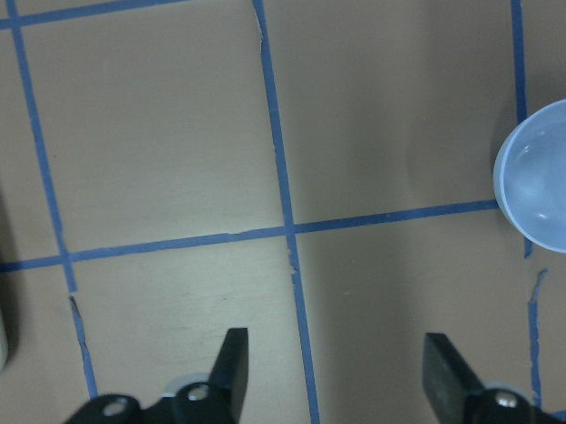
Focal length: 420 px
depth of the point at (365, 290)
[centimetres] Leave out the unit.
43.7
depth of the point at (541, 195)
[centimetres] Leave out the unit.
41.5
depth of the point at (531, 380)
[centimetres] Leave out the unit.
44.3
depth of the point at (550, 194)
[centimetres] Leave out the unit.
41.5
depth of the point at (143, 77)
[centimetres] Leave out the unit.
41.7
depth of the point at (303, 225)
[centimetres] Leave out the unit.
43.0
